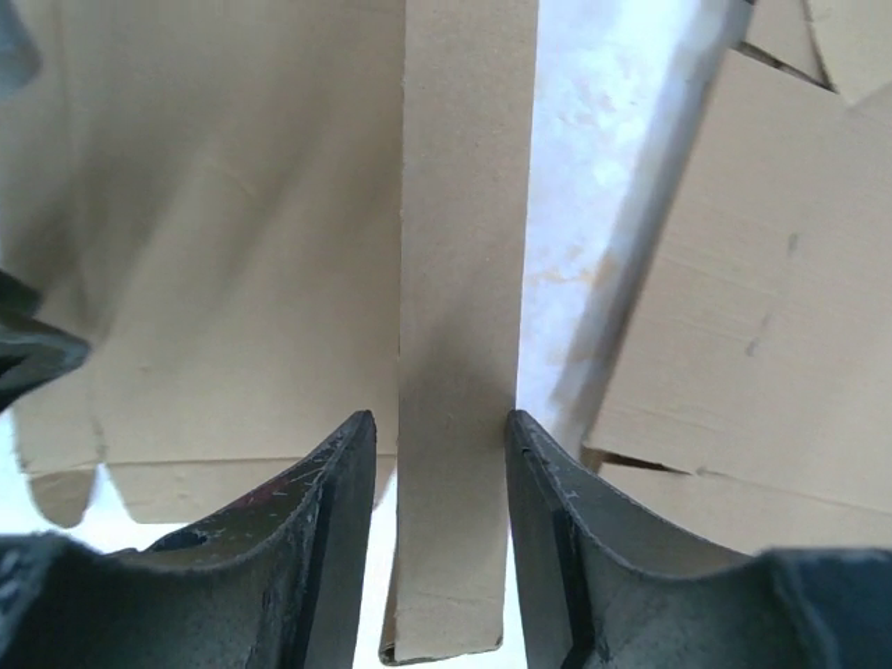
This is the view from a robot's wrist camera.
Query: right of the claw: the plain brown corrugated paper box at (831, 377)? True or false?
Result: true
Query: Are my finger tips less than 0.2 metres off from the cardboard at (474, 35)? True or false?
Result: true
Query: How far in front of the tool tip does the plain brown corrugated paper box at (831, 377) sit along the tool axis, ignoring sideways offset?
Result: In the pointing direction, the distance still to close between the jaws and the plain brown corrugated paper box at (831, 377) is 0.093 metres.
